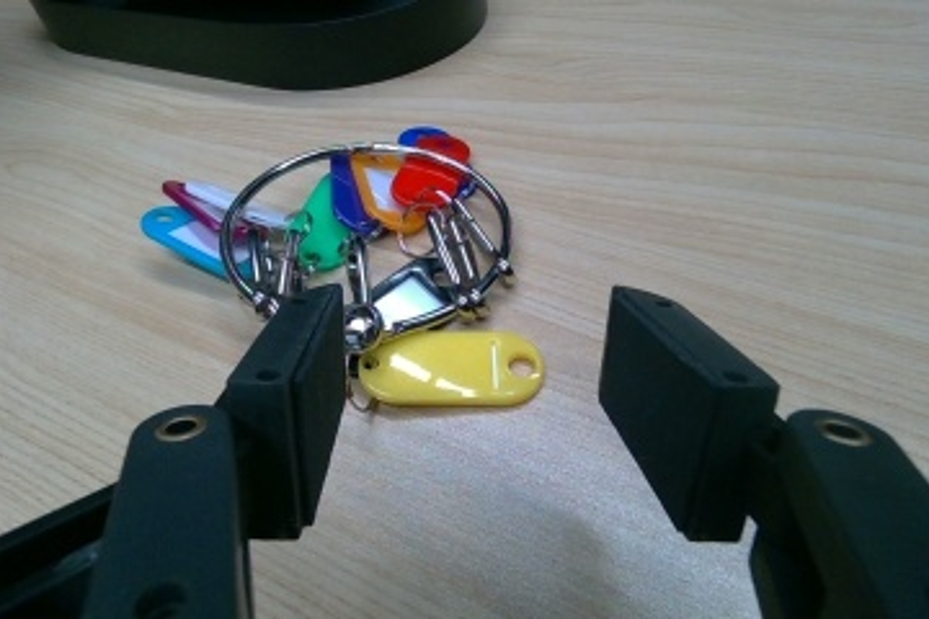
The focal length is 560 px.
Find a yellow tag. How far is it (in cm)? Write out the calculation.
Pixel: (432, 367)
Endpoints: (359, 367), (543, 367)
Apparent span = 543 − 359 = 184 px
Physical span ≈ 4.8 cm
Distance = focal length × physical span / apparent span = 560 × 4.8 / 184 = 14.6 cm
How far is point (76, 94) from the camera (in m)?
0.29
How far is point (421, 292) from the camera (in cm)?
16.1
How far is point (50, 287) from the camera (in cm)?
18.9
